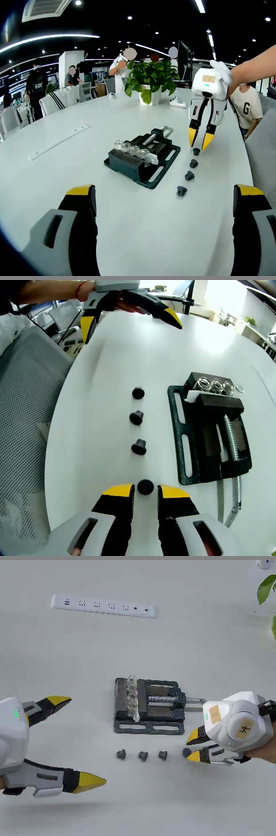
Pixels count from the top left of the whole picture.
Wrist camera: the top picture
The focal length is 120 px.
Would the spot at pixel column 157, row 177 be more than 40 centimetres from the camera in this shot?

no

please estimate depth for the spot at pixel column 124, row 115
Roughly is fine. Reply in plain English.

The spot at pixel column 124, row 115 sits about 59 centimetres away.

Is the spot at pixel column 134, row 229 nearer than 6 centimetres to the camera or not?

no

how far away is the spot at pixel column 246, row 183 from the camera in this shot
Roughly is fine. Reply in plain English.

The depth is 17 centimetres.

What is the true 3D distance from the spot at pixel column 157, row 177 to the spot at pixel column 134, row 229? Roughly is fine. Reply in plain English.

Roughly 11 centimetres in a straight line.

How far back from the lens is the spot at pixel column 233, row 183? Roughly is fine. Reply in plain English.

That's 18 centimetres.

